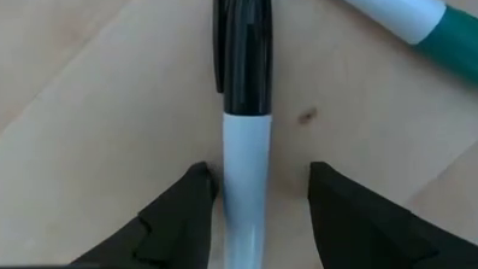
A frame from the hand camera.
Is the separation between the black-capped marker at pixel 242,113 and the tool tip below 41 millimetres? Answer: Yep
